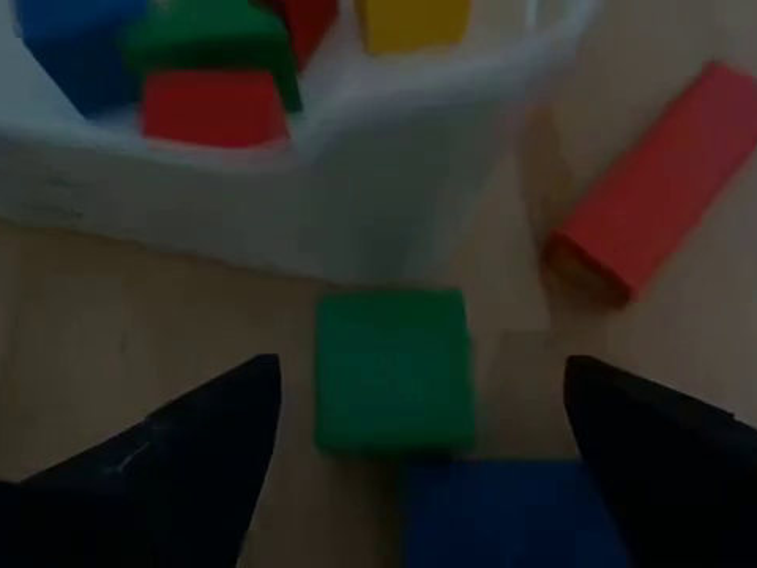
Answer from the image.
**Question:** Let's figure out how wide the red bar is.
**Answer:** It's about 2.6 cm across.

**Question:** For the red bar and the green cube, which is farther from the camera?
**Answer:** The red bar is the farther one.

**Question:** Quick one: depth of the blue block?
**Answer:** Roughly 10.1 cm.

